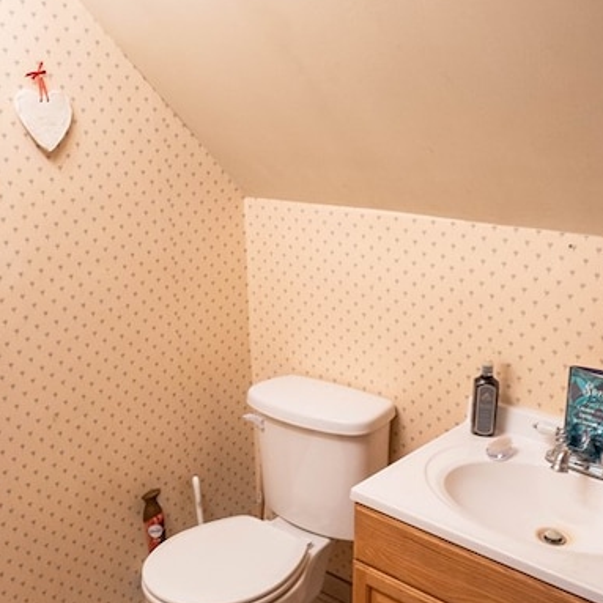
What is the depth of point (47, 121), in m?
1.79
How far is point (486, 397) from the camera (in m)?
1.78
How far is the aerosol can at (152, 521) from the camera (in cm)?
225.0
